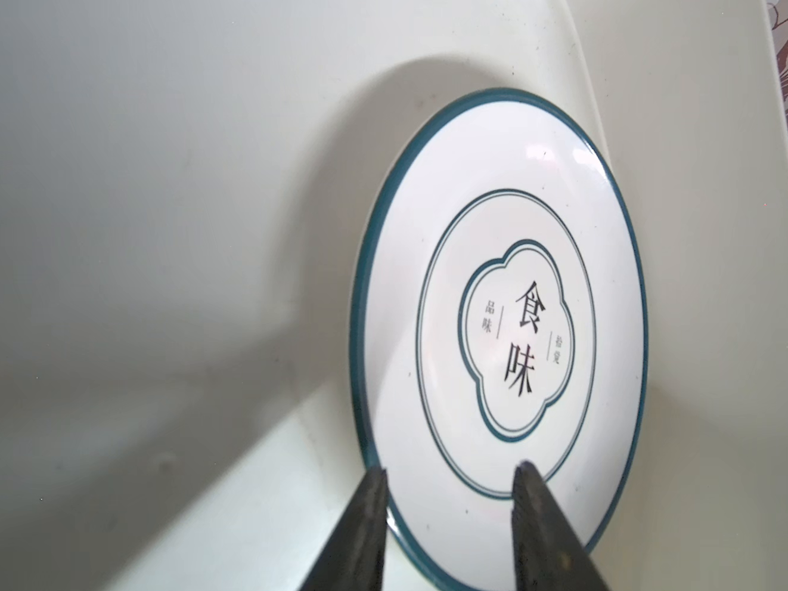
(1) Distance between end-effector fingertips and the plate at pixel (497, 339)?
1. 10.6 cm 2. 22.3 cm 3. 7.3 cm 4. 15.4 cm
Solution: 3
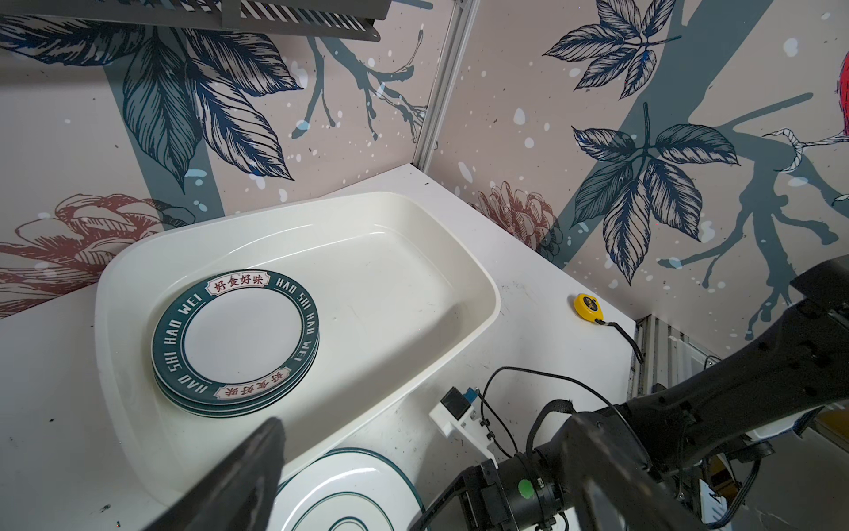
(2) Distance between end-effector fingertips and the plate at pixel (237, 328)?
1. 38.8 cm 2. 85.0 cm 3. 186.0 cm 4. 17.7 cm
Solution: 1
